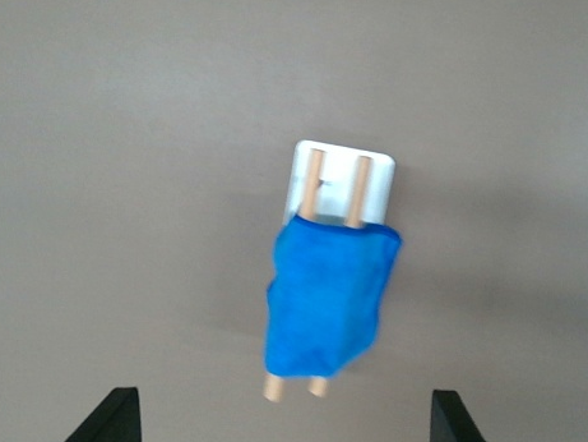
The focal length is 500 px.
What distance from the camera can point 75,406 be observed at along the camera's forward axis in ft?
2.148

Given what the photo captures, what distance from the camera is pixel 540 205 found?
529mm

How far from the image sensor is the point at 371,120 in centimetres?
54.5

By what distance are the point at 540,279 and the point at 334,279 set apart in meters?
0.254

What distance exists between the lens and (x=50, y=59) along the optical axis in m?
0.592

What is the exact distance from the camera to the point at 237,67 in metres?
0.560

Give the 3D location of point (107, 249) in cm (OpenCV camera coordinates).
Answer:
(-22.8, 3.6, 61.6)

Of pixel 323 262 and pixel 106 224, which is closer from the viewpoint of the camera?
pixel 323 262

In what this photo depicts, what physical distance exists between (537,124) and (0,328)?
0.701m

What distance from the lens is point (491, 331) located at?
0.557 metres

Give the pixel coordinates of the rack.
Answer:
[343,176]

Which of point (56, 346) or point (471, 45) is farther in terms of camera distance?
point (56, 346)

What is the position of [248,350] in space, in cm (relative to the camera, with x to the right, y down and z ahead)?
(-5.6, 15.9, 60.7)

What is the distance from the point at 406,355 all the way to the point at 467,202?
0.633 feet

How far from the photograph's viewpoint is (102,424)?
129mm

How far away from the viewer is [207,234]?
59.3 centimetres

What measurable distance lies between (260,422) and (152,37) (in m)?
0.477

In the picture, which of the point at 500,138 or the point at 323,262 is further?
the point at 500,138
